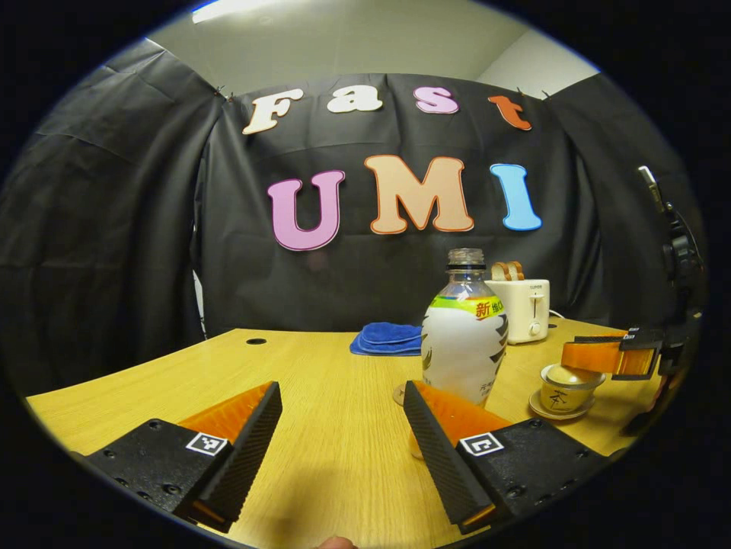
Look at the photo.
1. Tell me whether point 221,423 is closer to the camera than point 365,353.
yes
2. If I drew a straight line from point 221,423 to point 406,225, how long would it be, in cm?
About 75.0 cm apart.
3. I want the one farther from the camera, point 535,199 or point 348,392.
Farther: point 535,199
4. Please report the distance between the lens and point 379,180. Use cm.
The camera is 75.6 cm from point 379,180.
